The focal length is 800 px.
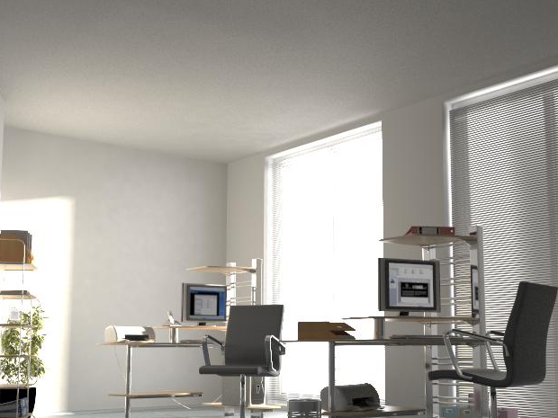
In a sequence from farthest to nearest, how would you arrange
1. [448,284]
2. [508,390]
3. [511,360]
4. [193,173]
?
[193,173]
[508,390]
[448,284]
[511,360]

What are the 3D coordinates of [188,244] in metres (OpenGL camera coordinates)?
(-1.08, -0.42, -9.67)

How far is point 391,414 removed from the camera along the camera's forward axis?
5033 millimetres

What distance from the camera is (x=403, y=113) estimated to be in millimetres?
7696

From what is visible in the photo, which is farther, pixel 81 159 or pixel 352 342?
pixel 81 159

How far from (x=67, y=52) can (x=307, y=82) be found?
6.56 ft

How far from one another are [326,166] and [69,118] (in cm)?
273

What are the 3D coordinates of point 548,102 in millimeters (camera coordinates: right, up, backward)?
(2203, 870, -6437)

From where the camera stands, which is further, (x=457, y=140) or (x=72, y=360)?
(x=72, y=360)

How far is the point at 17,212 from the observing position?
8.52 m

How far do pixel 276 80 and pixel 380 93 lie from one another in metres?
1.00

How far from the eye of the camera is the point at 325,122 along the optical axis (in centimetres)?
827

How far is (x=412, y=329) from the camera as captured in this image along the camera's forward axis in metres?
7.28

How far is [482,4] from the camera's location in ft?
17.7

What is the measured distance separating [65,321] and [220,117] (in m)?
2.76

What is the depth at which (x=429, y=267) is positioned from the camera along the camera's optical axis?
5.72 meters

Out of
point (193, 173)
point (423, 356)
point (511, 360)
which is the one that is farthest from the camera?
point (193, 173)

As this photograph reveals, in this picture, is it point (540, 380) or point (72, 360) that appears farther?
point (72, 360)

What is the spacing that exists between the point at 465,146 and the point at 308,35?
1.97 meters

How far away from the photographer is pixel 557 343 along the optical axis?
6.10 metres

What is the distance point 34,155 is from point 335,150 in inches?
126

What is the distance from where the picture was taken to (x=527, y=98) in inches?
261

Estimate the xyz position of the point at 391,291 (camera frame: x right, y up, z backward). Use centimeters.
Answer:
(79, -58, -555)
